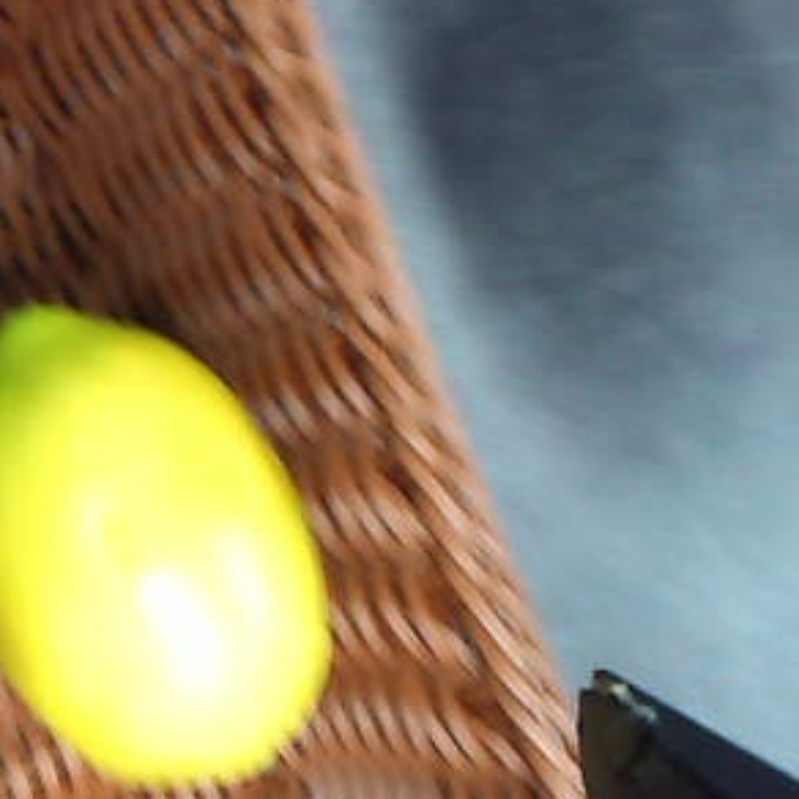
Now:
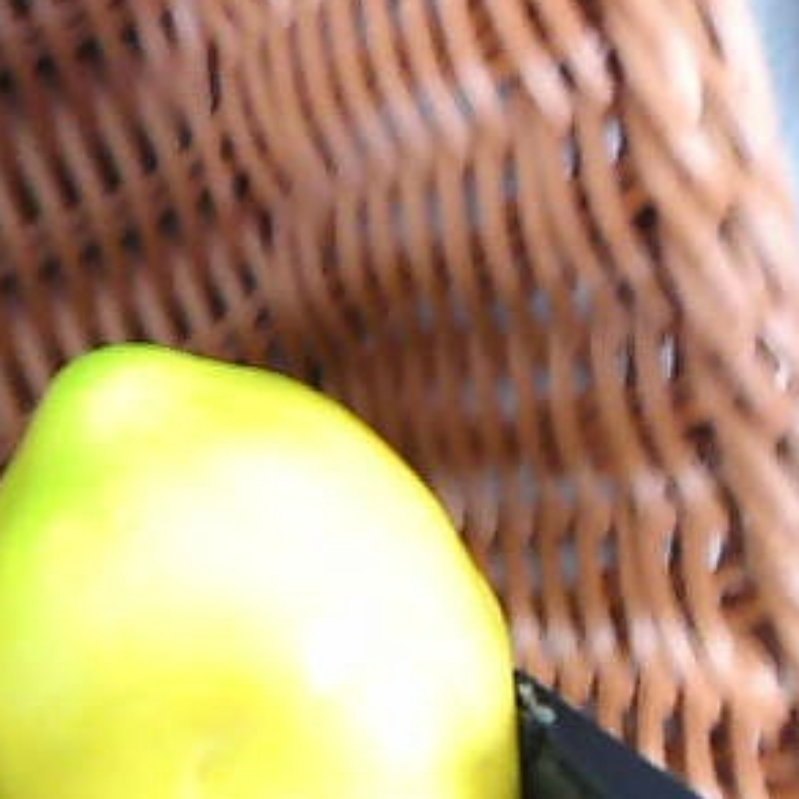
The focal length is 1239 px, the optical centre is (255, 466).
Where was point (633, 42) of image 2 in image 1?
[290, 125]
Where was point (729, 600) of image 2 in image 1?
[387, 467]
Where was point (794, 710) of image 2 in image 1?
[433, 534]
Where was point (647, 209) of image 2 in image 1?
[310, 223]
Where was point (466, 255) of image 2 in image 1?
[211, 267]
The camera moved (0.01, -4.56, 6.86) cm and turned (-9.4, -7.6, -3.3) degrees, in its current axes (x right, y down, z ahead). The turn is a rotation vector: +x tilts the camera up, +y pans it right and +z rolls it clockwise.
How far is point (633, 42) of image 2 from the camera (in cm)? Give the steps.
Same point in image 1: (290, 125)
Lens distortion: small
Corrected for the turn = (290, 125) rotated by (9.4, 7.6, 3.3) degrees = (491, -105)
Shift in y = -105 - 42 = -147 px
Pixels from centre = -105 - 466 = -571 px
Depth = (focal length * move down - pixels from centre * move ahead) / shift = (1239 * (-4.56) - (-571) * 6.86) / (-147) = (-5649.84 - (-3917.06)) / (-147) = -1732.78 / (-147) = 11.8 cm
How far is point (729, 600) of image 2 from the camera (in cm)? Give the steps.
Same point in image 1: (387, 467)
Lens distortion: small
Corrected for the turn = (387, 467) rotated by (9.4, 7.6, 3.3) degrees = (565, 272)
Shift in y = 272 - 600 = -328 px
Pixels from centre = 272 - 466 = -194 px
Depth = (focal length * move down - pixels from centre * move ahead) / shift = (1239 * (-4.56) - (-194) * 6.86) / (-328) = (-5649.84 - (-1330.84)) / (-328) = -4319 / (-328) = 13.2 cm
